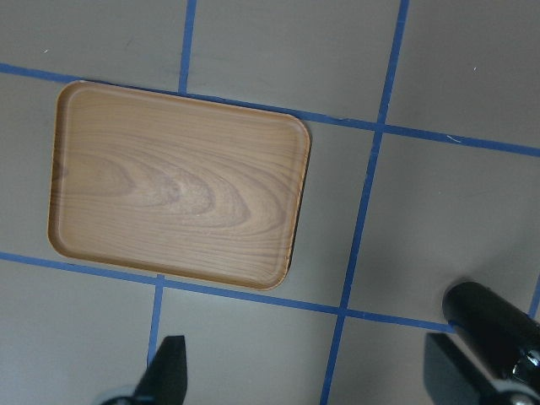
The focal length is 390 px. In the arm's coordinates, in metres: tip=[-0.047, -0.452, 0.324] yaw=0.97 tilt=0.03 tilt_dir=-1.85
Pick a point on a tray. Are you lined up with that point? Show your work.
Tray: pixel (171, 185)
Spot straight below the gripper: (290, 216)
Offset right in the image ≈ -0.149 m
Offset up in the image ≈ 0.044 m
Image right, in the arm's axes = (cos(yaw), sin(yaw)) = (cos(0.97), sin(0.97)) = (0.565, 0.825)
Image up, in the arm's axes = (-sin(yaw), cos(yaw)) = (-0.825, 0.565)
Move = offset right × image right + offset up × image up = -0.149 × (0.565, 0.825) + 0.044 × (-0.825, 0.565) = (-0.120, -0.098) m
Target = tip + move = (-0.047, -0.452) + (-0.120, -0.098) = (-0.167, -0.550) m
Distance to move = √((-0.120)² + (-0.098)²) = 0.155 m
Lined up (within 0.02 m)? 0.155 ≥ 0.02, so no
